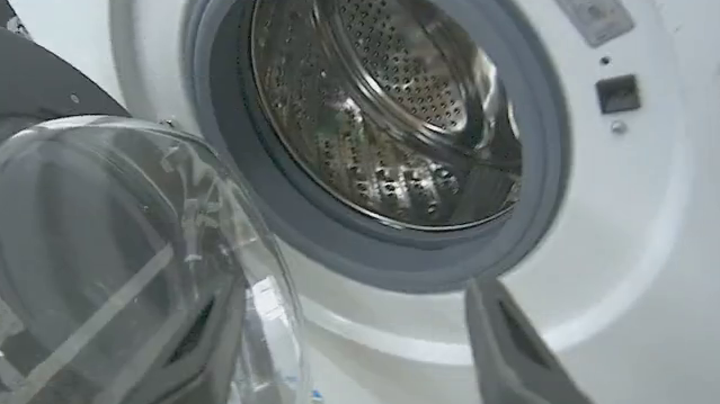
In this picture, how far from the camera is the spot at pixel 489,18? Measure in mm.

343 mm.

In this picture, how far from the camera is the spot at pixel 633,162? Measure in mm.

353 mm.

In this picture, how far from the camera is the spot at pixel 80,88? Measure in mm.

433 mm.

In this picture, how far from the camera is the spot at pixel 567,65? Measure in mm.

340 mm.

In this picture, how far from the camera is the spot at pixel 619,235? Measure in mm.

387 mm.

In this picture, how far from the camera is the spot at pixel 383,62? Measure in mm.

782 mm.

